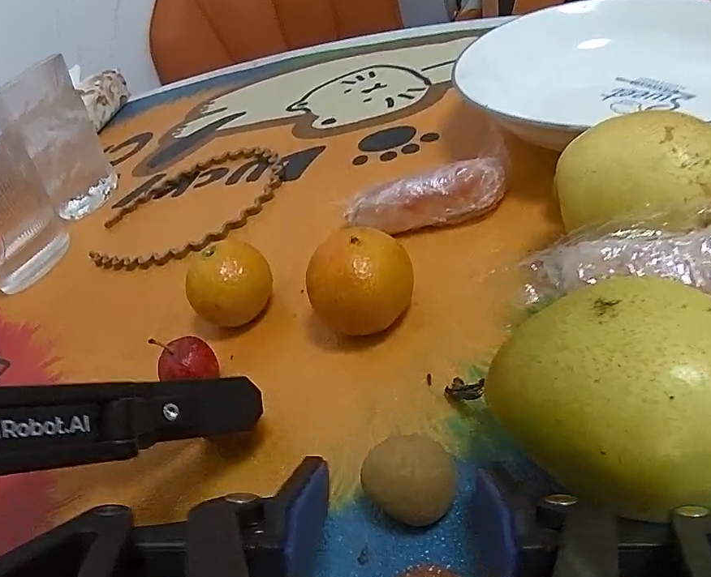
> How much distance separates the camera from pixel (631, 241)?
0.174m
> Depth check: which is nearer the camera, pixel (204, 217) or pixel (359, 214)?
pixel (359, 214)
> distance camera pixel (454, 331)
0.225m
> Looking at this photo, what's the depth of pixel (656, 126)?
0.180m
